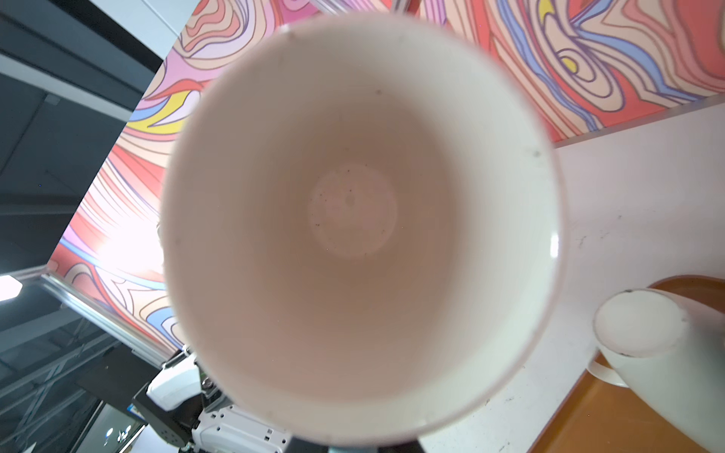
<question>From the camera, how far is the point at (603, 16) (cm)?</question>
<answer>36.3 cm</answer>
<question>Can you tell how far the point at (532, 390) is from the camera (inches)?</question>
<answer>12.6 in</answer>
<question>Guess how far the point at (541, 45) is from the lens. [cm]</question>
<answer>45.0 cm</answer>
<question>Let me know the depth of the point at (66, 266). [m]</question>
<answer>0.717 m</answer>
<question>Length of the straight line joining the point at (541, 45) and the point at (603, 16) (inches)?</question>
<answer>3.6 in</answer>
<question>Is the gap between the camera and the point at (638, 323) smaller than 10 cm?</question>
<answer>Nope</answer>
